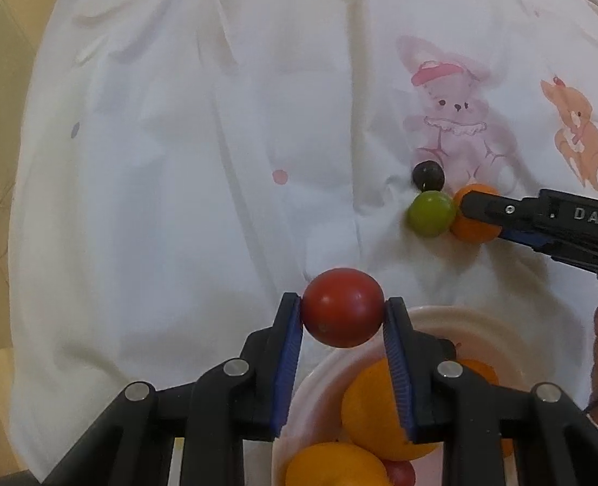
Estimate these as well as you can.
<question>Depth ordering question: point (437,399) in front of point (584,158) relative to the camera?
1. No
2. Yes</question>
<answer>2</answer>
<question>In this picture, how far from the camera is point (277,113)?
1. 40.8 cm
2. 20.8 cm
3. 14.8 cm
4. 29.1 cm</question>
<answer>2</answer>
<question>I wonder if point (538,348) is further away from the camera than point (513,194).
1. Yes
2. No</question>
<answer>2</answer>
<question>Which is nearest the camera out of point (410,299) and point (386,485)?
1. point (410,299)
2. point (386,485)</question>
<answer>2</answer>
